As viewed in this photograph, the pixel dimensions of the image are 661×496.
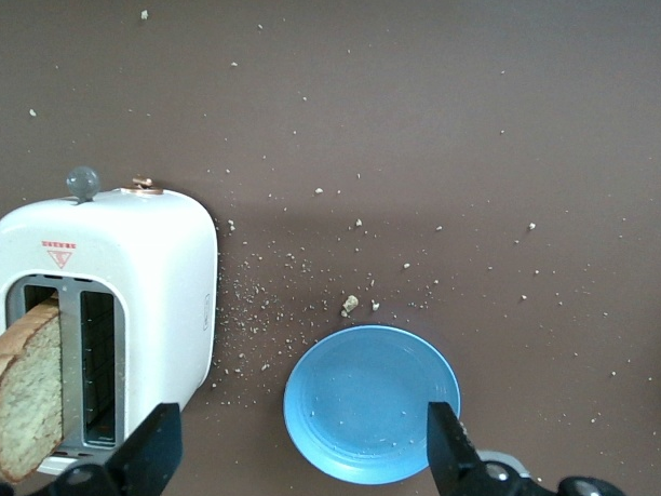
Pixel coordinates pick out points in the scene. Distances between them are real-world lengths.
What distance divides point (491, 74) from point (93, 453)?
1.621 feet

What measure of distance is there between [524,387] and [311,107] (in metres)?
0.395

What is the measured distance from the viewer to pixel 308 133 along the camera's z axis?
43.1 cm

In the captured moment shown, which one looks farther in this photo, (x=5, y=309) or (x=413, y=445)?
(x=413, y=445)

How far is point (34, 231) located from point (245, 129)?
216 mm

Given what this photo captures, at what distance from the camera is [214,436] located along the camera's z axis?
50.1cm

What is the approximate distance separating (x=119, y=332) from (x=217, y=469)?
0.962ft

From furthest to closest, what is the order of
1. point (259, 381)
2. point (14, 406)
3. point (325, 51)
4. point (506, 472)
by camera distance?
point (259, 381) > point (325, 51) > point (14, 406) > point (506, 472)

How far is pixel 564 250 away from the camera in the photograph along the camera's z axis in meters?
0.449

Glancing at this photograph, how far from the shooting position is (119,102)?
1.403 ft

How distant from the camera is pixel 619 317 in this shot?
0.463m

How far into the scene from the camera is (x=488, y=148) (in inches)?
16.94

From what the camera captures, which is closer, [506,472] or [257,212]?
[506,472]

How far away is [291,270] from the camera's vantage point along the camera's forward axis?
1.506 feet

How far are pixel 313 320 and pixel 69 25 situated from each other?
1.276 feet

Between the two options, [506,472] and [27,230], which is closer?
[506,472]

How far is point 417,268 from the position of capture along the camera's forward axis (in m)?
0.456

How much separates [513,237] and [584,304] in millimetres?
115

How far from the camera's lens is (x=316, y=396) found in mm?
483

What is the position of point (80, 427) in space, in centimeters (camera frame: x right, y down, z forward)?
(-19.6, 14.1, 32.4)

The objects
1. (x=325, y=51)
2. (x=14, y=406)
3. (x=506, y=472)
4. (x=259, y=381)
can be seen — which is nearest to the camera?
(x=506, y=472)

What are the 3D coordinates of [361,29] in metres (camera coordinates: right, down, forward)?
(0.030, -0.214, 0.411)

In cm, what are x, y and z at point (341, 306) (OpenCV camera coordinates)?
(1.3, 6.5, 46.6)
